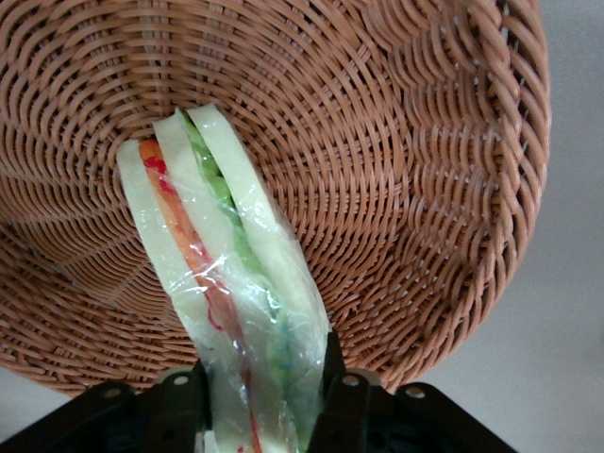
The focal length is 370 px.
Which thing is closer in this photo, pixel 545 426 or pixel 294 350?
pixel 294 350

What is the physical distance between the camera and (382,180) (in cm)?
17.5

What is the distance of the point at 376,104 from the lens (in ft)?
0.513

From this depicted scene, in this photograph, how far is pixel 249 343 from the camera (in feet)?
0.443

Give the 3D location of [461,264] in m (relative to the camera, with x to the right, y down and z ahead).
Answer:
(0.069, 0.015, 0.160)

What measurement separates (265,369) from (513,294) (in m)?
0.181

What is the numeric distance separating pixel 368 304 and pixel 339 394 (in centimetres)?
10.5

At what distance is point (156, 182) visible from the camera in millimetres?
148

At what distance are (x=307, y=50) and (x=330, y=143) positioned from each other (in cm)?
4.0

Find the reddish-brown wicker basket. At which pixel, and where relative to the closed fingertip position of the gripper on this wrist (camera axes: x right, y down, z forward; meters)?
(396, 141), offset (0.054, -0.093, 0.002)

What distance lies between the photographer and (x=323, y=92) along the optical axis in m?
0.153

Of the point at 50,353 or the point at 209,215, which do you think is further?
the point at 50,353

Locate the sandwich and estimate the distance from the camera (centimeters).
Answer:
(216, 245), 14.0 centimeters

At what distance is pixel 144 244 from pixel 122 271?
82 mm

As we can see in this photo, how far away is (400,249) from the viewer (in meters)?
0.194

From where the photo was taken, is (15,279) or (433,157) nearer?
(433,157)

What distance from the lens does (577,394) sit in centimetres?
29.2

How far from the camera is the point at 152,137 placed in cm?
16.4

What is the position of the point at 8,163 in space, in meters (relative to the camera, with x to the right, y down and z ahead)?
(-0.146, -0.034, 0.180)
